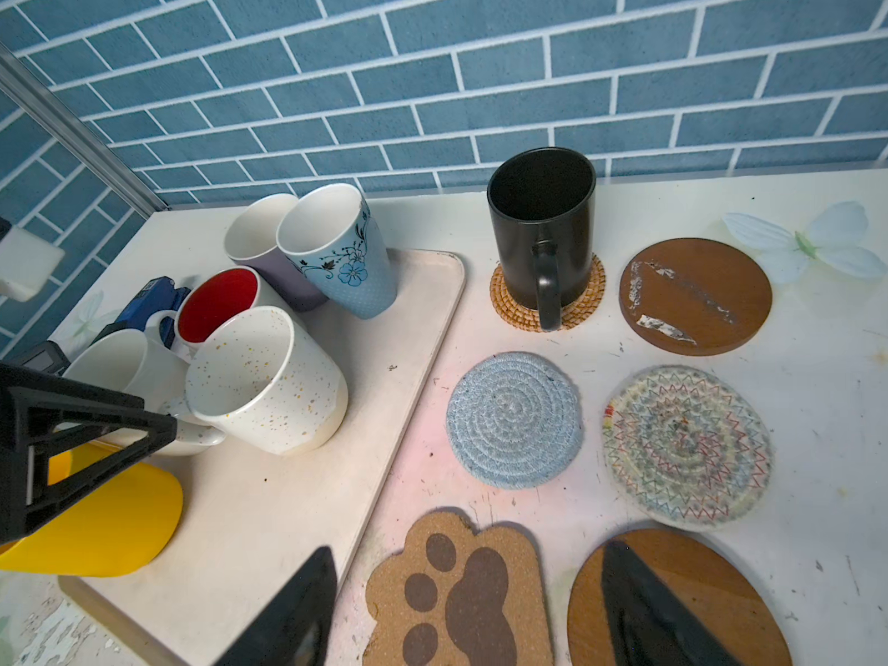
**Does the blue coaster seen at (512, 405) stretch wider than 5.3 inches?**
No.

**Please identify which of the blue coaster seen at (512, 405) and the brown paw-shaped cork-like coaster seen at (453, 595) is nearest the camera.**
The brown paw-shaped cork-like coaster.

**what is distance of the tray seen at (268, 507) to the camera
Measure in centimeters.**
31 centimeters.

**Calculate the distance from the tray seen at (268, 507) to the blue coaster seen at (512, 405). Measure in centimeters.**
22 centimeters.

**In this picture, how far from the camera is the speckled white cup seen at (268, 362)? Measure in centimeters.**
33 centimeters.

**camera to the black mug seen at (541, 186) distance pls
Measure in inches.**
13 inches.

